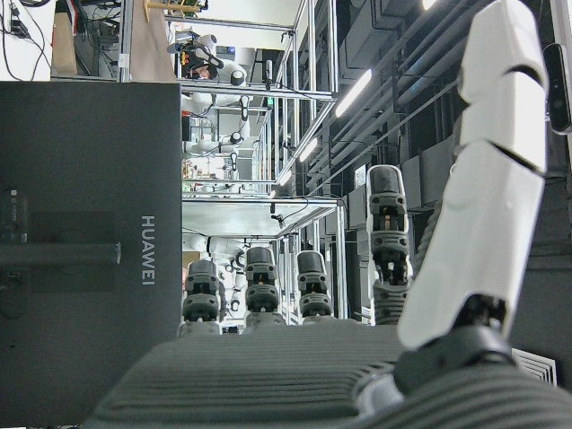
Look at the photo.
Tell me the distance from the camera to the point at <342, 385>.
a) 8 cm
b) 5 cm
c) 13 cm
a
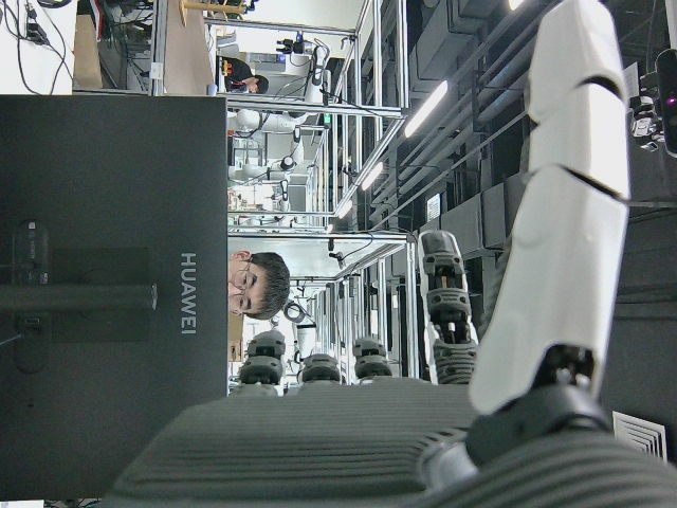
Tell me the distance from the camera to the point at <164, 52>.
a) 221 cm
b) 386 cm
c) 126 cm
a
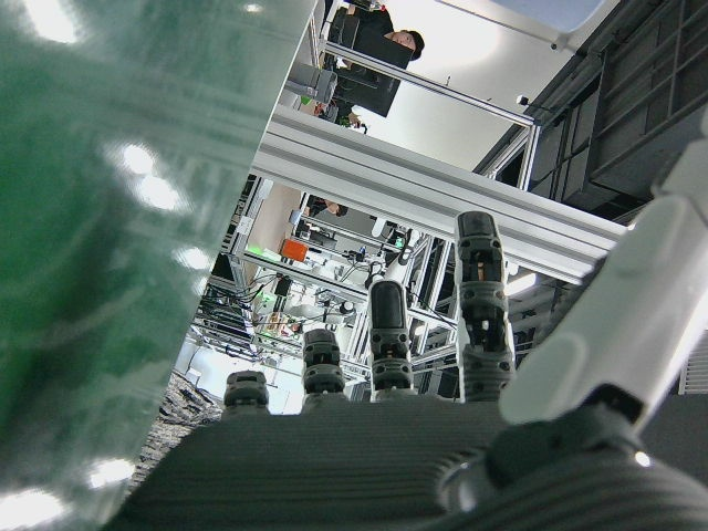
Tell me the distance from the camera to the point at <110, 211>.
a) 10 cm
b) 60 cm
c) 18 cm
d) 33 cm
a
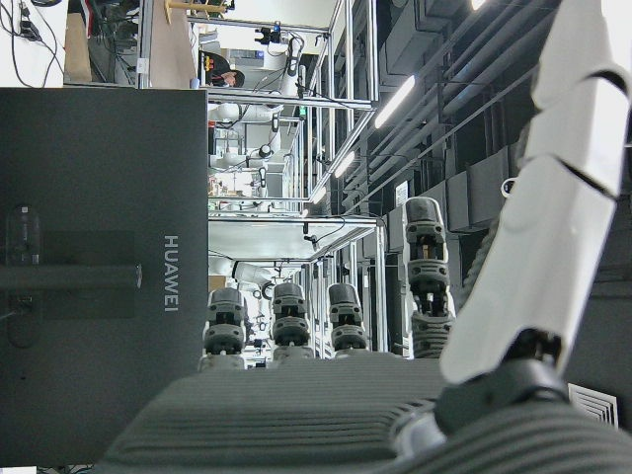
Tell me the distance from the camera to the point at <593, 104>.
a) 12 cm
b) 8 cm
b
